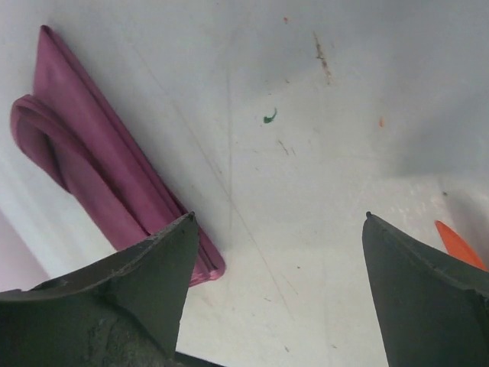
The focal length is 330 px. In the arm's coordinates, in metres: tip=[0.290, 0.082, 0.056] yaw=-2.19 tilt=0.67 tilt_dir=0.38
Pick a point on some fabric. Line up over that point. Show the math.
Fabric: pixel (72, 137)
Going straight down, the gripper lands at: (327, 177)
Offset right in the picture ≈ -0.251 m
Offset up in the picture ≈ -0.028 m, after correcting for the viewing angle (in raw pixels, the point is above the landing spot)
Picture right, in the arm's axes = (cos(yaw), sin(yaw)) = (cos(-2.19), sin(-2.19)) = (-0.580, -0.814)
Picture up, in the arm's axes = (-sin(yaw), cos(yaw)) = (0.814, -0.580)
Move = offset right × picture right + offset up × picture up = -0.251 × (-0.580, -0.814) + (-0.028) × (0.814, -0.580) = (0.123, 0.221) m
Target = tip + move = (0.290, 0.082) + (0.123, 0.221) = (0.413, 0.303) m
Length of the move = √(0.123² + 0.221²) = 0.253 m
Already lined up (within 0.02 m)? 0.253 ≥ 0.02, so no
